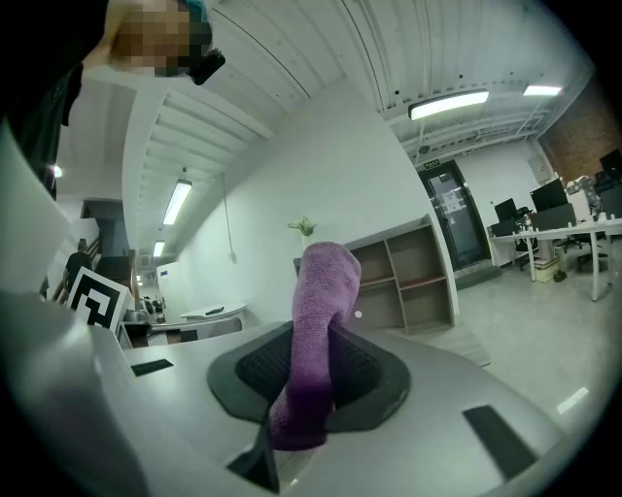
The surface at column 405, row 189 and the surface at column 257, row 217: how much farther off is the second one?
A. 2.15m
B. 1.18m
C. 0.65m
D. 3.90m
C
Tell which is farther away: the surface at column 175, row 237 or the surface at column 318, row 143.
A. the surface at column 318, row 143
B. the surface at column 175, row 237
B
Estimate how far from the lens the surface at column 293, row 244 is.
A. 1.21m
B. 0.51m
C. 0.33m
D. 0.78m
A
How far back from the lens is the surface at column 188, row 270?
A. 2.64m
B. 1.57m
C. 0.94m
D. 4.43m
A
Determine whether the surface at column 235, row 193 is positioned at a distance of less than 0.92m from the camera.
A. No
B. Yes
A
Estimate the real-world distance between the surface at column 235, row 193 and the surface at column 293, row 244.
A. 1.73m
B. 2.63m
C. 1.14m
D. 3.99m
C
